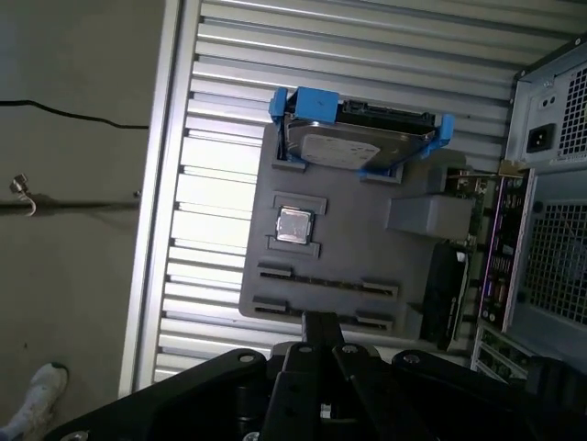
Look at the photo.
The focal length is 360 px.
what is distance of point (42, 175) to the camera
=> Point (42, 175) has a depth from the camera of 117.1 cm.
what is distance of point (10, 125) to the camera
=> Point (10, 125) has a depth from the camera of 116.3 cm.
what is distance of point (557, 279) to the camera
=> Point (557, 279) has a depth from the camera of 28.7 cm.
